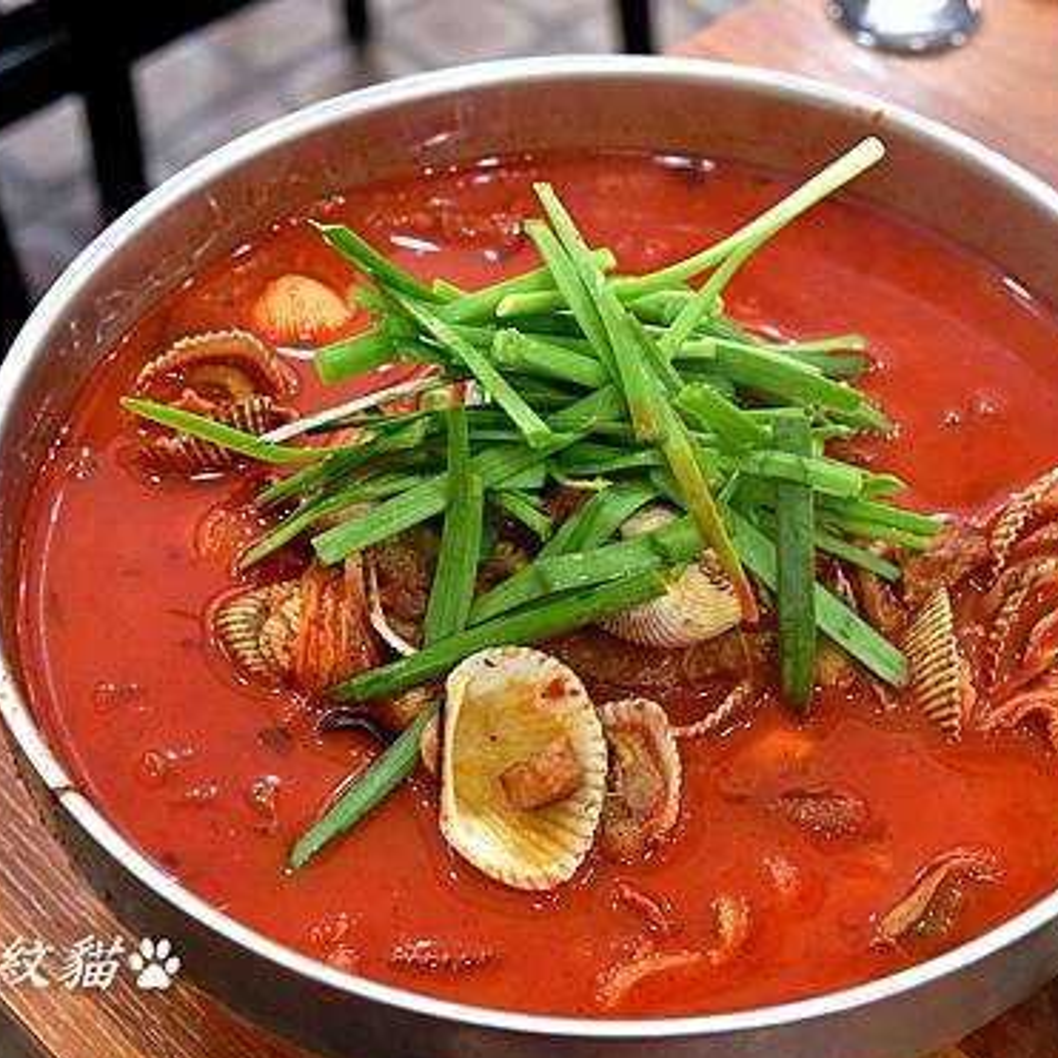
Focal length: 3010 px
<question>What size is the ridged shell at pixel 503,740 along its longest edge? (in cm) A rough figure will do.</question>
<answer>4 cm</answer>
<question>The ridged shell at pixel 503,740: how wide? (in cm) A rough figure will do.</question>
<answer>3 cm</answer>
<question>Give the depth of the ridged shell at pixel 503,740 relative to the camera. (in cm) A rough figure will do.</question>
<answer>54 cm</answer>
